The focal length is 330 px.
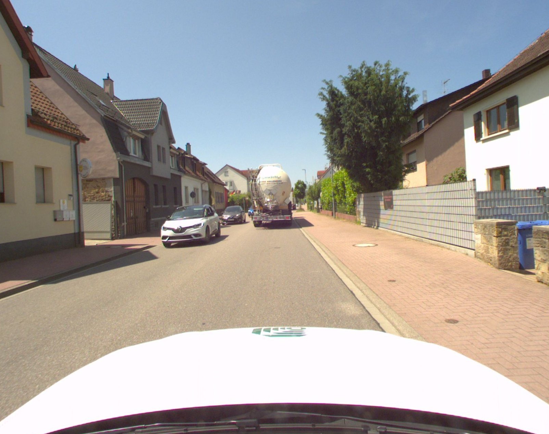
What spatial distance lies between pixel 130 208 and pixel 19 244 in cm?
911

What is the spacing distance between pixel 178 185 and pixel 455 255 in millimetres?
24584

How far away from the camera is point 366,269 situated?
7.04m

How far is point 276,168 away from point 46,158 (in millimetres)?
11265

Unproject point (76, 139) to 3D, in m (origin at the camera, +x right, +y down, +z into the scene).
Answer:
(-8.25, -3.22, 13.74)

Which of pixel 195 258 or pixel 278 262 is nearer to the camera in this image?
pixel 278 262

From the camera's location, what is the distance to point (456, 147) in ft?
72.1

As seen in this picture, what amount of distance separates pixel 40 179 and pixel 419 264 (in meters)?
13.2

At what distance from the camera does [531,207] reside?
8.33 meters

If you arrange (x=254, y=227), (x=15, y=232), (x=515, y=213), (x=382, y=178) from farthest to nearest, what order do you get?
(x=254, y=227) → (x=382, y=178) → (x=15, y=232) → (x=515, y=213)

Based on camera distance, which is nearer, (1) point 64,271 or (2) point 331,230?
(1) point 64,271

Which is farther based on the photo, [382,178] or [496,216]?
[382,178]

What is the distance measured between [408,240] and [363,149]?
5585 millimetres

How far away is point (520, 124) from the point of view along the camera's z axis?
42.5 feet

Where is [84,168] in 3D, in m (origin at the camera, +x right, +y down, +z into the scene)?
(-7.82, -1.98, 13.63)

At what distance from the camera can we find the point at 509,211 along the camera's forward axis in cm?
833

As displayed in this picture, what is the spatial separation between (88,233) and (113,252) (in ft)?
24.3

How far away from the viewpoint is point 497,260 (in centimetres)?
703

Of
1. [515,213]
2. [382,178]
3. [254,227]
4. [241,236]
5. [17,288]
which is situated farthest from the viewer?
[254,227]

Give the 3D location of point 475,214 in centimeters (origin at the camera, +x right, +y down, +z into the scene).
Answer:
(474, -7, 782)

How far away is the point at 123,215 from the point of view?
18.2m

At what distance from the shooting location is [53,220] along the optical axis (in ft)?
41.0

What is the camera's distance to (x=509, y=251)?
6998mm
